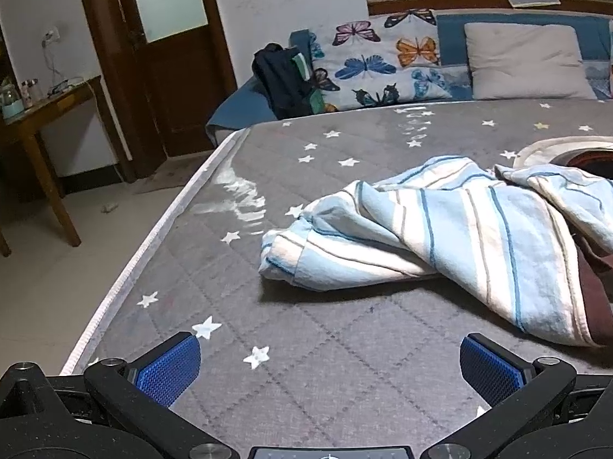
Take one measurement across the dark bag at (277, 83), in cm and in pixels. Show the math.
Real span ≈ 15.7 cm
Opposite edges: (261, 90), (301, 74)
Span in pixels = √((301 − 261)² + (90 − 74)²) = 43 px
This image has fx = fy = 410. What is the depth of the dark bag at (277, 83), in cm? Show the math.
Distance = focal length × real span / span in pixels = 410 × 15.7 / 43 = 149.7 cm
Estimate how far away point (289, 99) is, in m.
1.437
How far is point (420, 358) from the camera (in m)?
0.267
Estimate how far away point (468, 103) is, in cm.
67.3
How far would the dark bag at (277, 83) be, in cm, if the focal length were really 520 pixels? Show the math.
Distance = focal length × real span / span in pixels = 520 × 15.7 / 43 = 189.9 cm
